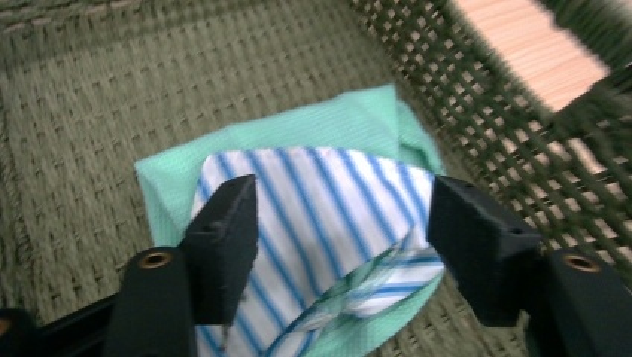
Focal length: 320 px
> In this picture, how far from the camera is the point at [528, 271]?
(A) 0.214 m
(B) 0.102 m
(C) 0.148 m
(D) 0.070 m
(D)
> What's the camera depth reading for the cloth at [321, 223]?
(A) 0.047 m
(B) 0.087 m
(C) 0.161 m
(C)
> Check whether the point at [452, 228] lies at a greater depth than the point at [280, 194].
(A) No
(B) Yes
(A)
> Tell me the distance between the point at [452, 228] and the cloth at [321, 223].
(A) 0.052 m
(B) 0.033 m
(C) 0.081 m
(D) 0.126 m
(C)
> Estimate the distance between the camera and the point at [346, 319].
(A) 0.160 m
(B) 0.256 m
(A)
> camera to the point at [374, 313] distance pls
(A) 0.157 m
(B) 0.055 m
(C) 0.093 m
(A)
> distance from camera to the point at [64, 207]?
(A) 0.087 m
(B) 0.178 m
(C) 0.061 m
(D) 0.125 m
(B)
